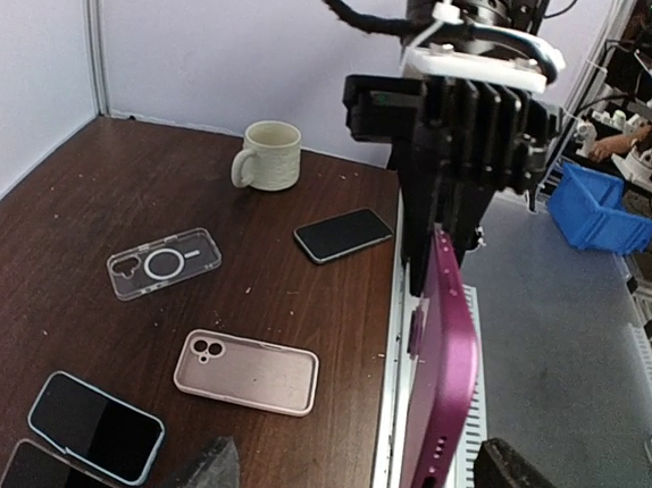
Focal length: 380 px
how much to move the arm left or right and up or down so it lines up with the magenta phone @ [440, 366]
Options: 17 millimetres to the right; 37 millimetres down | 17 millimetres to the right; 37 millimetres up
Answer:
17 millimetres to the right; 37 millimetres up
Would moving the gripper 100 millimetres in its pointing direction leave it still before the pink phone case @ [247, 372]?
Options: Yes | No
Answer:
Yes
How should I move, left or right, to get my gripper in line with the pink phone case @ [247, 372]?
Options: left | right
Answer:
left
